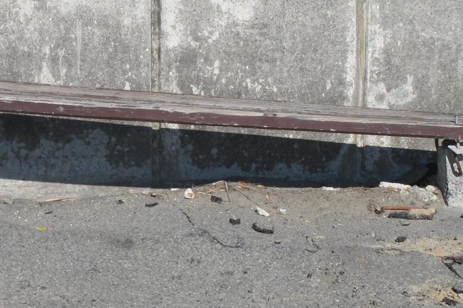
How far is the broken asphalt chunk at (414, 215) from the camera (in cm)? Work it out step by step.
Edge pixels: (388, 214), (435, 214)
Real size ≈ 20.6 cm
Size in pixels = 435 - 388 = 47 px
Focal length ≈ 900 px
Distance from the camera = focal length · real size / size in pixels = 900 · 20.6 / 47 = 394.5 cm
